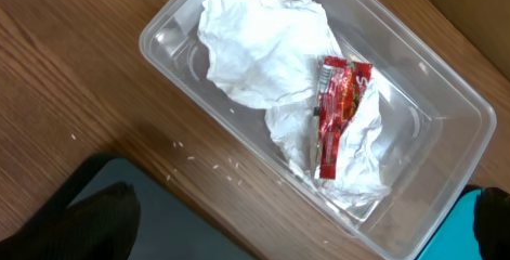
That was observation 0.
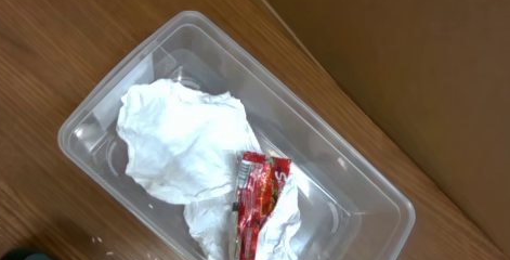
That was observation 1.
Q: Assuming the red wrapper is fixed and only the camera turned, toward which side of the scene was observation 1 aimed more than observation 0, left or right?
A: right
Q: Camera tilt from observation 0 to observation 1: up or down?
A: up
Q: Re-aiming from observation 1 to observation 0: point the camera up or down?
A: down
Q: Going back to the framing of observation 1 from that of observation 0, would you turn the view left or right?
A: right
